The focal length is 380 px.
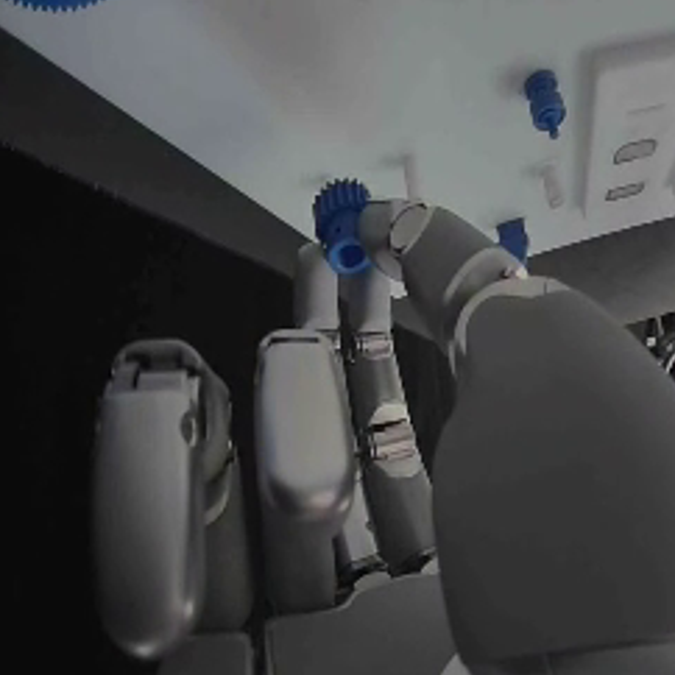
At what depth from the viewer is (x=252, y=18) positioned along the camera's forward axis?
9.9cm

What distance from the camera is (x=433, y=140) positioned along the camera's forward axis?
5.90 inches

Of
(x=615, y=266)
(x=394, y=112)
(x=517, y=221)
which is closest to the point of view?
(x=394, y=112)

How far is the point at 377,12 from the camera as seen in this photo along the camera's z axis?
0.324 feet

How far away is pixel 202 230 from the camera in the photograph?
0.208 meters

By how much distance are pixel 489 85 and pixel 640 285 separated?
0.392 meters

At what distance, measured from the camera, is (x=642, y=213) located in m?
0.194

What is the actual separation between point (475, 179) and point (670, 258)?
0.294 m

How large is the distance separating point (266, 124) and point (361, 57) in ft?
0.140

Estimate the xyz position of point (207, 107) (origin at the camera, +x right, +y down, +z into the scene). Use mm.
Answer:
(-50, -65, 127)

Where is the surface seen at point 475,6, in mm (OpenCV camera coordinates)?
(36, -82, 93)

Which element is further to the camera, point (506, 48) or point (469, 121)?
point (469, 121)

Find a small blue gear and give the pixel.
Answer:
(341,210)

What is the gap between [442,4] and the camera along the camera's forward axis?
3.71 inches

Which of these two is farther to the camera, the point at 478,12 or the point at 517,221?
the point at 517,221

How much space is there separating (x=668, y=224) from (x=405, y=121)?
0.256m

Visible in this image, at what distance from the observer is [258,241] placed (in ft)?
0.740

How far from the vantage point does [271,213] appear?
20.2cm
